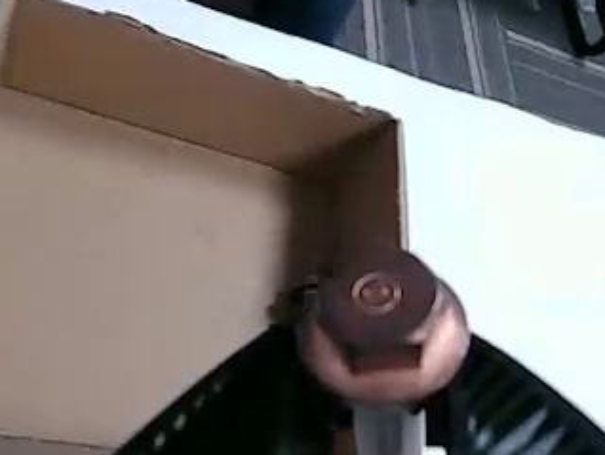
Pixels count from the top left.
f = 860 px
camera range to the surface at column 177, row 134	0.379 metres.
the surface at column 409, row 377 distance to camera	0.108 metres.
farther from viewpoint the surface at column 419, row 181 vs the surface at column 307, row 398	The surface at column 419, row 181.
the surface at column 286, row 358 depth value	0.117 metres.
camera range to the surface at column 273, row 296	0.361 metres.
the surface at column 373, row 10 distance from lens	1.755 metres.
